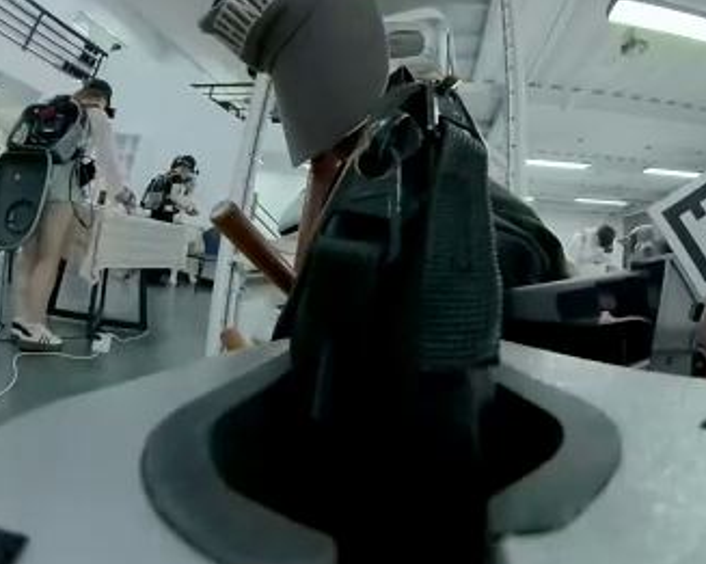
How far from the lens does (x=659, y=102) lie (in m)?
2.35

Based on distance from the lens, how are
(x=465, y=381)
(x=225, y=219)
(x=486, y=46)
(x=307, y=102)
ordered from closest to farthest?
(x=465, y=381) → (x=225, y=219) → (x=307, y=102) → (x=486, y=46)

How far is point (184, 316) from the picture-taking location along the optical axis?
264.6 cm

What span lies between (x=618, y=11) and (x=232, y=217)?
2299mm

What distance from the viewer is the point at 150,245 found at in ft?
5.85

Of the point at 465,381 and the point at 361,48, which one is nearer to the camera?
the point at 465,381

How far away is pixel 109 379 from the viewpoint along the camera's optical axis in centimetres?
139.9

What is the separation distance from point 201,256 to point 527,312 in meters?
4.04

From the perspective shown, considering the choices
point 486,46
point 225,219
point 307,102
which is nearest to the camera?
point 225,219

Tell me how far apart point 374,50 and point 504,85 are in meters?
0.56

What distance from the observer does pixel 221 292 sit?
679 mm

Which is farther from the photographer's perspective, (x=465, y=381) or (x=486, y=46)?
(x=486, y=46)

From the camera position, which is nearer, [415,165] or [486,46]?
[415,165]

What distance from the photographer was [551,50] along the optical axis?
1988 mm

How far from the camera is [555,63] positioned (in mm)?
2156

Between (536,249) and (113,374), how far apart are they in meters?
1.84

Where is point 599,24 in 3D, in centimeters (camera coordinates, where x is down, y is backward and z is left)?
(-177.5, -152.6, -188.0)

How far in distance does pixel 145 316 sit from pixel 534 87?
12.954 ft

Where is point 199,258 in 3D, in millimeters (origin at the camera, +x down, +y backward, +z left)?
(-211, -3746, 1810)

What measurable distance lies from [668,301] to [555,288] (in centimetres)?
7.3

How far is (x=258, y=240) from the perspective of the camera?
19.0cm

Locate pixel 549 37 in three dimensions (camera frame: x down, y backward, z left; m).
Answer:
(-1.846, -1.832, -1.604)

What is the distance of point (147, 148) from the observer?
3954 millimetres
